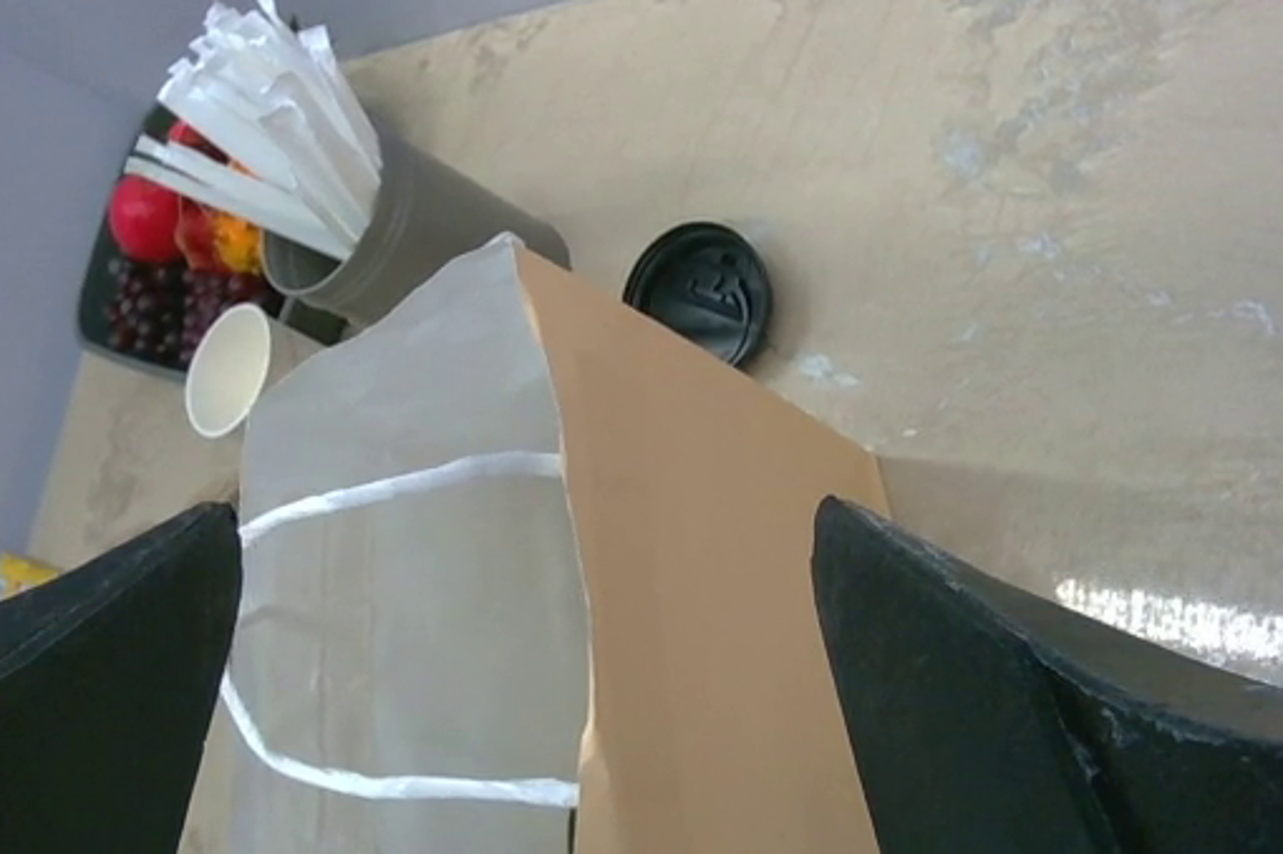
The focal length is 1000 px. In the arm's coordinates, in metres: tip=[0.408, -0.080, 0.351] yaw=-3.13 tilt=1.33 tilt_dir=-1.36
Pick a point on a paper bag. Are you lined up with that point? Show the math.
Paper bag: at (507, 469)
Where the gripper would land if lowered straight down: (1057, 692)
Error right in the image ≈ -0.063 m
Error up in the image ≈ 0.039 m
Image right, in the arm's axes = (cos(yaw), sin(yaw)) = (cos(-3.13), sin(-3.13)) = (-1.000, -0.012)
Image up, in the arm's axes = (-sin(yaw), cos(yaw)) = (0.012, -1.000)
Move = error right × image right + error up × image up = -0.063 × (-1.000, -0.012) + 0.039 × (0.012, -1.000) = (0.063, -0.038) m
Goal = tip + move = (0.408, -0.080) + (0.063, -0.038) = (0.471, -0.118) m
Length of the move = √(0.063² + (-0.038)²) = 0.074 m
Lined up (within 0.02 m)? 0.074 ≥ 0.02, so no
